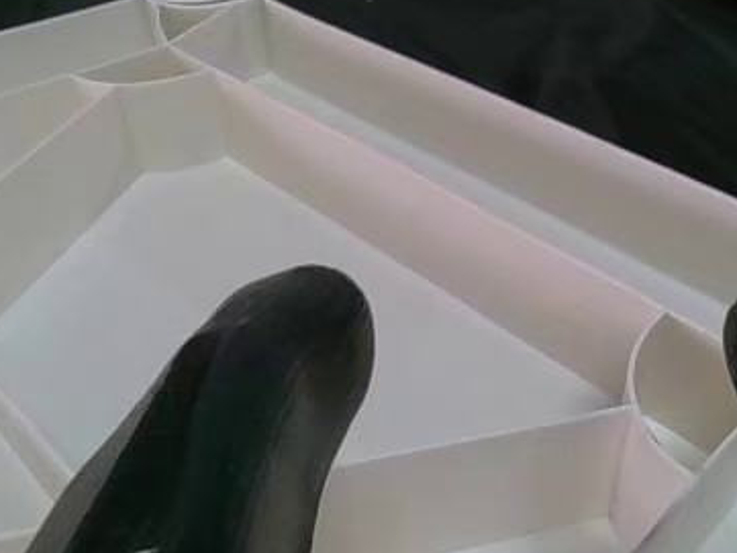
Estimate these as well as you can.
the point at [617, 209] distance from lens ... 9 in.
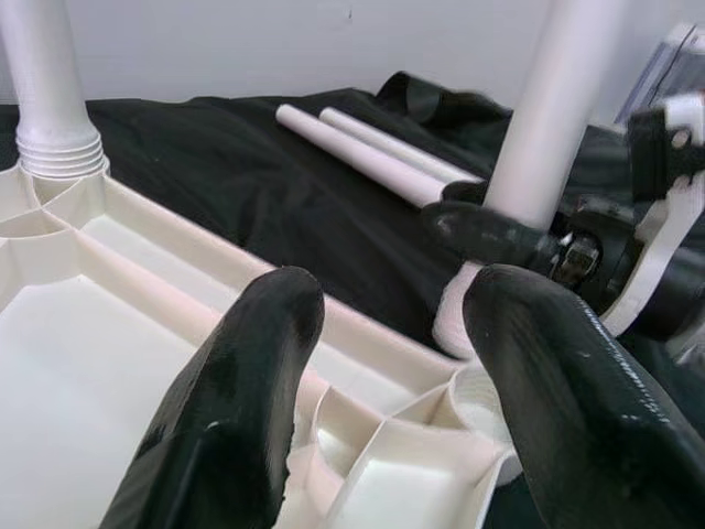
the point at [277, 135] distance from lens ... 23 in.
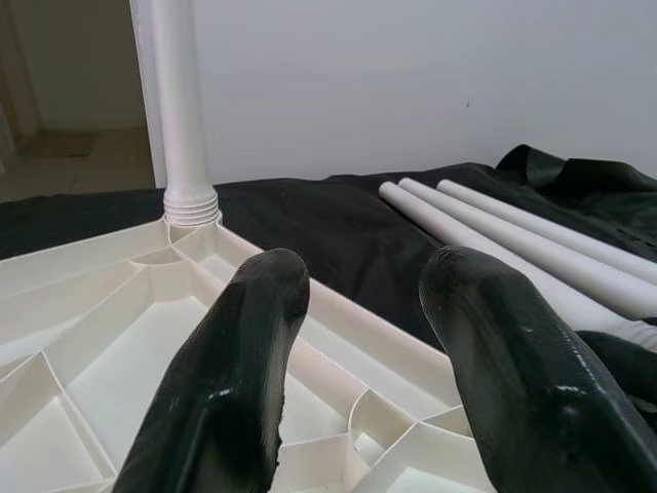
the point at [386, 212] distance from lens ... 22 in.
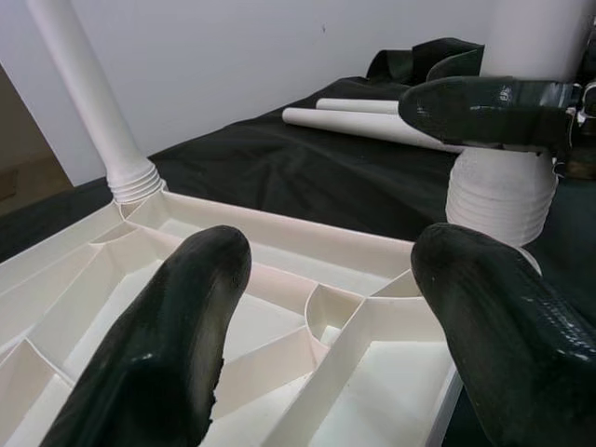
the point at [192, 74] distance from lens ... 22 in.
